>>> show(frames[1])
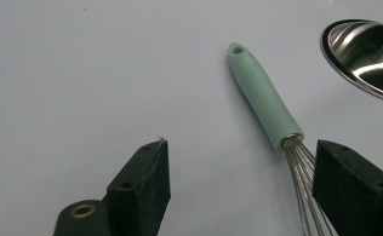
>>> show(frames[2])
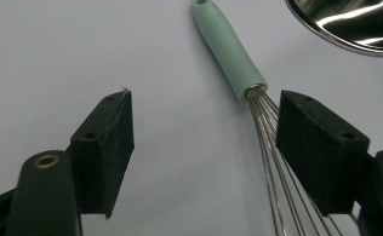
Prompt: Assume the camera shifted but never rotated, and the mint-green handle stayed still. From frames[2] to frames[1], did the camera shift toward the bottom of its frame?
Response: No

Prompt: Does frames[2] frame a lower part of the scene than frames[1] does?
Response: Yes

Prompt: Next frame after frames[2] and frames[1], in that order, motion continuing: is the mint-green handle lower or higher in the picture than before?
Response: Lower

